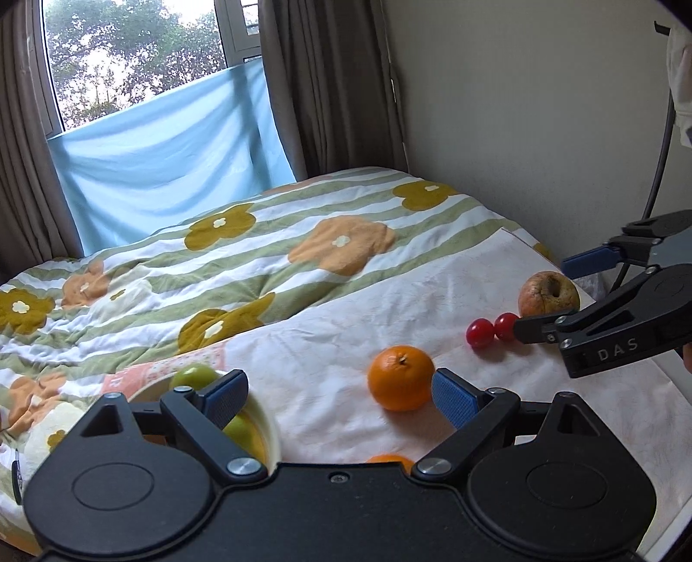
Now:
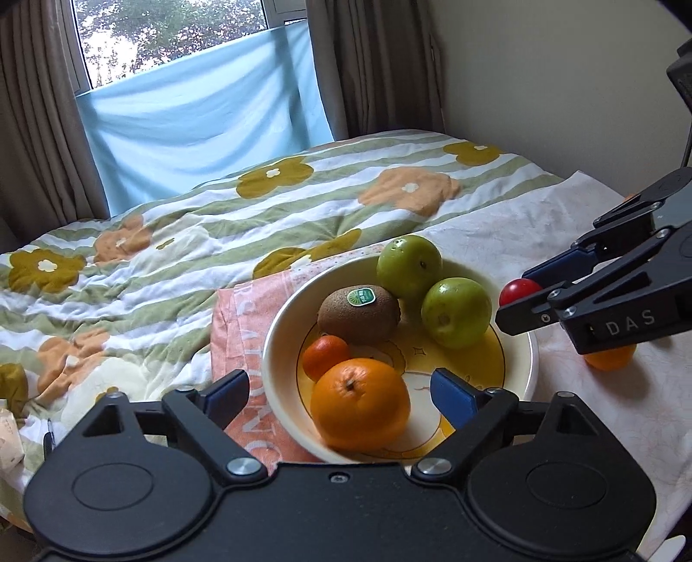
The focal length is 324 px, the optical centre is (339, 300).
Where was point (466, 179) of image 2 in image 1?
[403, 228]
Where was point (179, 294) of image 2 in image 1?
[120, 348]
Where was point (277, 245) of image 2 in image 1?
[204, 305]
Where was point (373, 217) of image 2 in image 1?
[293, 278]
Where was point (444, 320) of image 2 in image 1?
hidden
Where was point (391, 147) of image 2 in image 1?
[339, 191]
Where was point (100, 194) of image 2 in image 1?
[73, 233]
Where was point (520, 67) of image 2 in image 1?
[477, 96]
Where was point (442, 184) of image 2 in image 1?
[376, 236]
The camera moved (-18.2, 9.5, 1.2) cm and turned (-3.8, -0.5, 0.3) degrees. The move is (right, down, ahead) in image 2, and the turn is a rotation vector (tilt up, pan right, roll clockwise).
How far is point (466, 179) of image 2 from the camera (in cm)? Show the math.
Same point in image 1: (403, 228)
Lens distortion: too large to triangulate
Estimated depth ≈ 83.8 cm
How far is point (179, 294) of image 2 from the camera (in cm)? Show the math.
Same point in image 1: (120, 348)
Lens distortion: too large to triangulate
Estimated depth ≈ 67.4 cm
